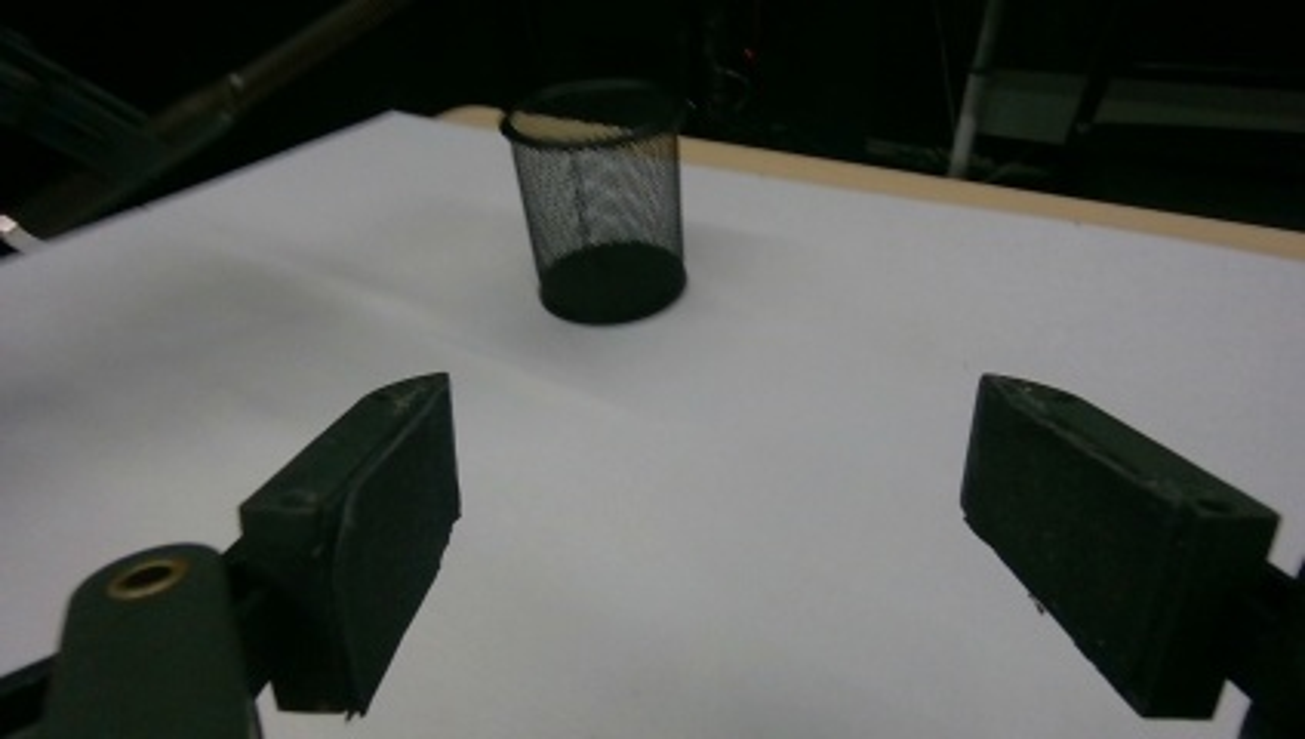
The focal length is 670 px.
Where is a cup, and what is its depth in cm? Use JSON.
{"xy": [610, 146], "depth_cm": 28.6}
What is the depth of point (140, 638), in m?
0.05
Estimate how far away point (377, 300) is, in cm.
38.1
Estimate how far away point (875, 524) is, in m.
0.24
